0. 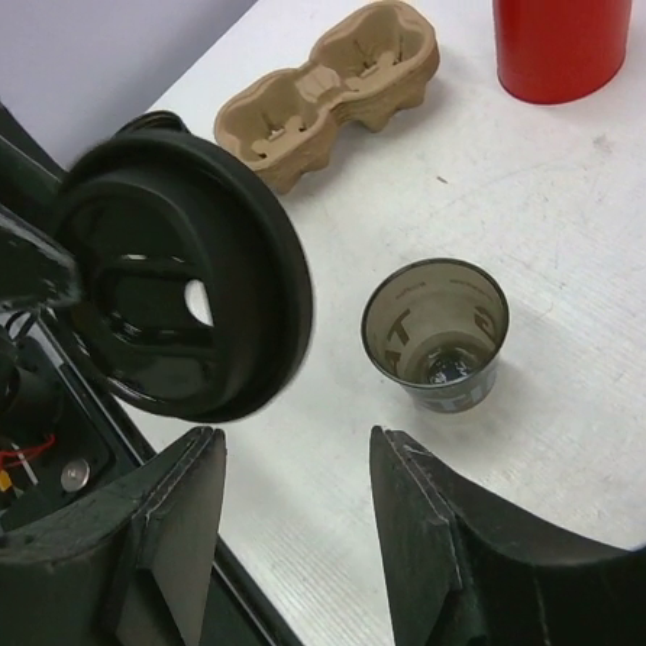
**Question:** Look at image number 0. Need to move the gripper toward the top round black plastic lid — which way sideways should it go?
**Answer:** Left

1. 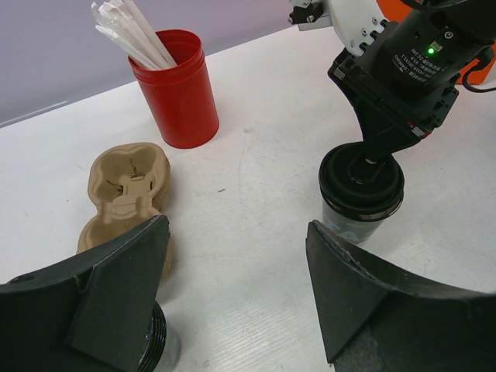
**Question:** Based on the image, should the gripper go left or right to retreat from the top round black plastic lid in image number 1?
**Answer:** Left

